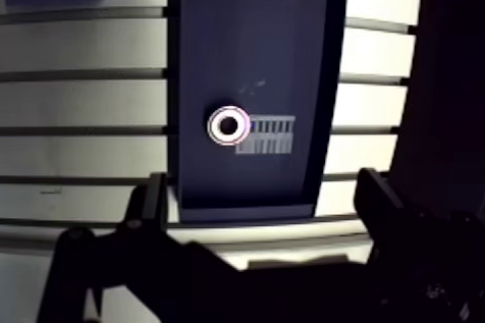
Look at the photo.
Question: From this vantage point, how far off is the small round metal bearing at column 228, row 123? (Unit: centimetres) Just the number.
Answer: 32

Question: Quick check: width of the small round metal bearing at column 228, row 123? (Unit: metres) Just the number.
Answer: 0.04

